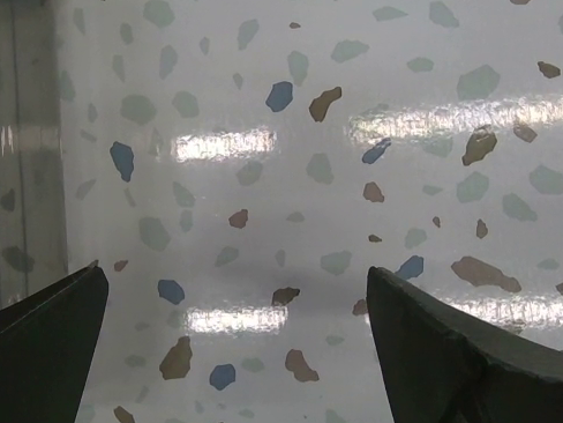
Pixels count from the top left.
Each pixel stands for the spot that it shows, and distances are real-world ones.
As the crow flies, the point at (357, 95) to the point at (129, 138) is 12 centimetres.
The distance between the lens and the point at (518, 275) is 21 centimetres.
The point at (129, 138) is at a depth of 23 centimetres.
Measured from the camera, the point at (487, 288) is 21 centimetres away.
